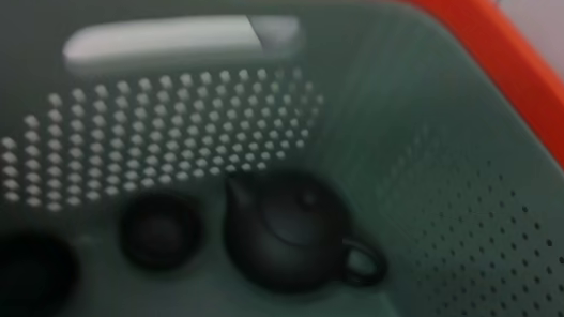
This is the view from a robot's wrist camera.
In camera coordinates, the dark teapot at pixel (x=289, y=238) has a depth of 37.2 centimeters.
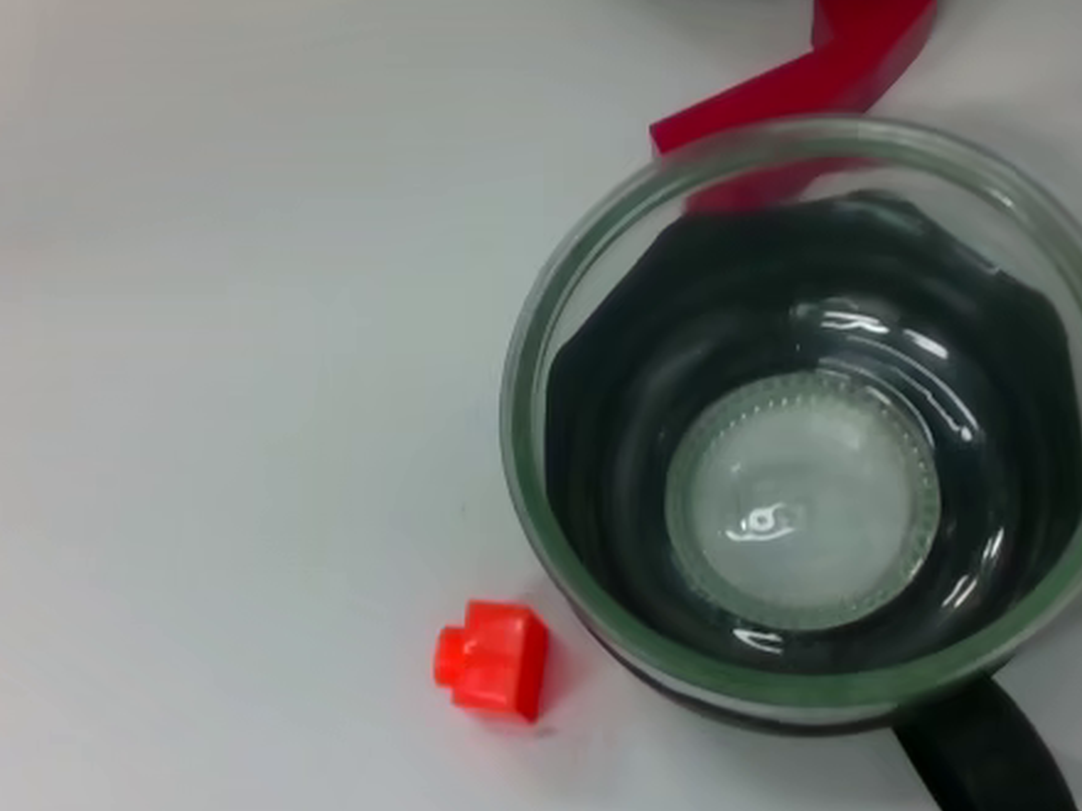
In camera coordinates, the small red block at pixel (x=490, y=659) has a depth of 21.7 centimeters.
